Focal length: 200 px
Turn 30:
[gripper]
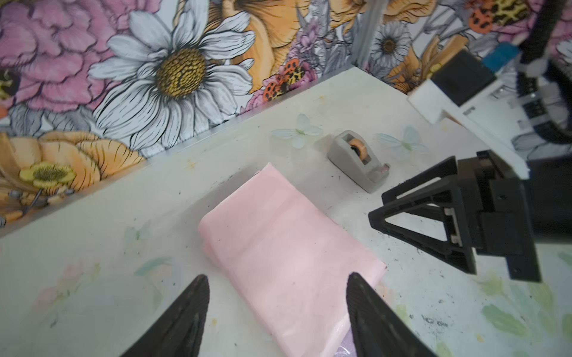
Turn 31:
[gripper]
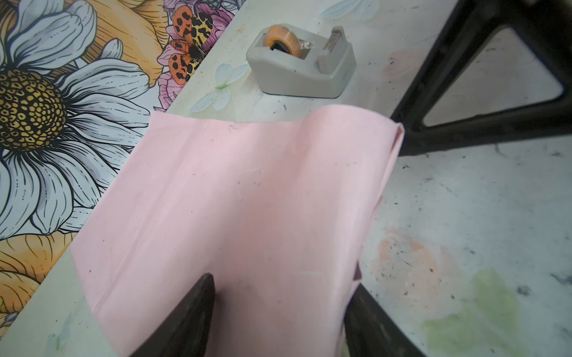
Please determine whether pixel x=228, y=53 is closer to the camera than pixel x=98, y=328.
No.

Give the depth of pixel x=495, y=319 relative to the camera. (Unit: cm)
10.4 cm.

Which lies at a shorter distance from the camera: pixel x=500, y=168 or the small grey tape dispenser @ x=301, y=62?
Pixel x=500, y=168.

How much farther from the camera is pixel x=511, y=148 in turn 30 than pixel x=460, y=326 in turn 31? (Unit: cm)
2.6 cm.

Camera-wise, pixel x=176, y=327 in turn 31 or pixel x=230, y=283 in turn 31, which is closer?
Pixel x=176, y=327 in turn 31.

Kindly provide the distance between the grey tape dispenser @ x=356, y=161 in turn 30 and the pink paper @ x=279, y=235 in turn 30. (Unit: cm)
21.4 cm.

